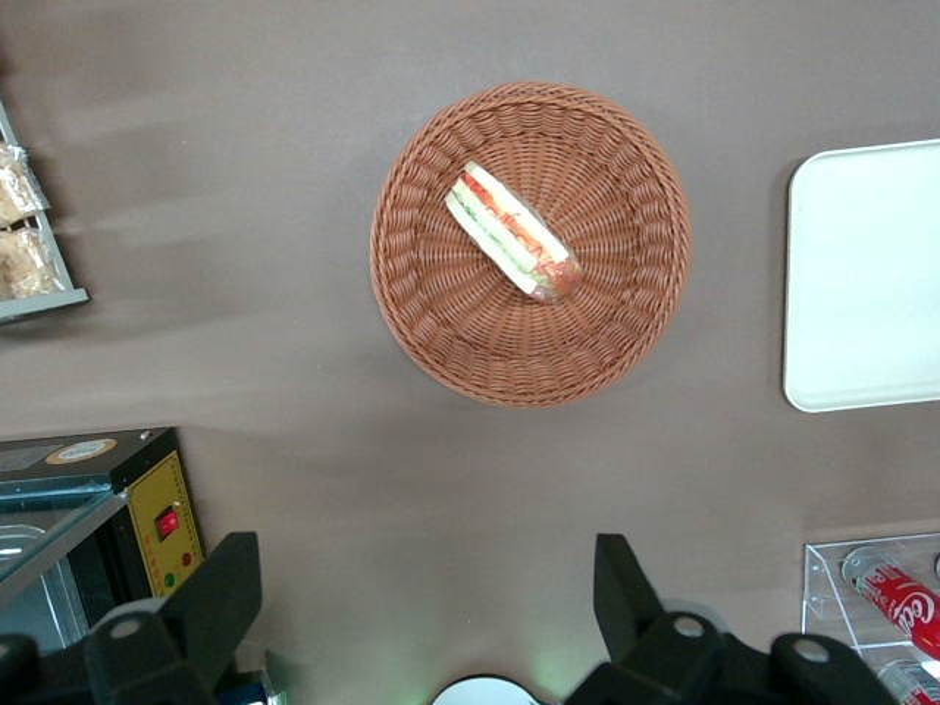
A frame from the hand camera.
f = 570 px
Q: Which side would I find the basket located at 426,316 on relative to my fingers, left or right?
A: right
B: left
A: B
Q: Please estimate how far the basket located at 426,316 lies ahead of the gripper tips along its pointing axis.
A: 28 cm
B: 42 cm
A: B
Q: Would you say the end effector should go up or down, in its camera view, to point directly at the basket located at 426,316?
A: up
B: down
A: A
